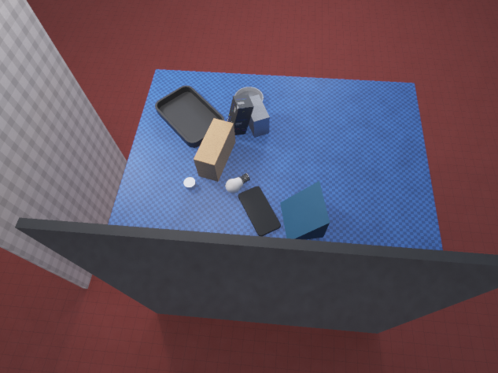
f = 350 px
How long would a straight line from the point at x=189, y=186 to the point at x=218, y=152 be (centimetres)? 13.3
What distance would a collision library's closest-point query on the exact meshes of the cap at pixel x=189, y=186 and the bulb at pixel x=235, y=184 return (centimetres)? 9.0
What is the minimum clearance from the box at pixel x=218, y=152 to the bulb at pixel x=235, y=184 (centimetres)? 3.1
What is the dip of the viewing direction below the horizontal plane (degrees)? 61
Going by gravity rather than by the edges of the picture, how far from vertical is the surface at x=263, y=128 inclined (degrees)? 0
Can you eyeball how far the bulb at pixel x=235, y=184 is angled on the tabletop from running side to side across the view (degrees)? 36
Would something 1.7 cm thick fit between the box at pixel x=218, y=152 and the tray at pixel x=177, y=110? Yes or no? no
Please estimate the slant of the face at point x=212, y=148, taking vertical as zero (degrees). 90
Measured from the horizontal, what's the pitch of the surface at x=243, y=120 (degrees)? 90
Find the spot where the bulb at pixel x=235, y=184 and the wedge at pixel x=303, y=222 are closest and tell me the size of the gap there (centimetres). 11.0
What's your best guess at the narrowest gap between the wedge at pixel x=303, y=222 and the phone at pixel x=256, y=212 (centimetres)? 1.0
